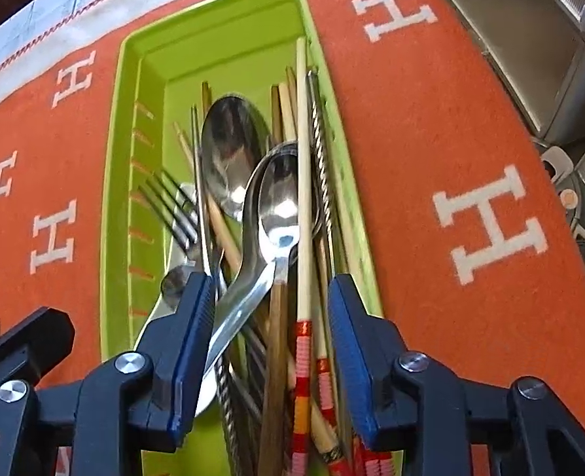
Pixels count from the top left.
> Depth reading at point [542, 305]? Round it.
roughly 15 cm
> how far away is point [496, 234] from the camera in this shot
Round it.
roughly 17 cm
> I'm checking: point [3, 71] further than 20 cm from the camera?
yes
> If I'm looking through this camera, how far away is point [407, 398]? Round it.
roughly 8 cm
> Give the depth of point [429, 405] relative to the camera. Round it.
roughly 7 cm
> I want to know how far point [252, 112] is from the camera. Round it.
roughly 19 cm
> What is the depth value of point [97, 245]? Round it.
roughly 23 cm
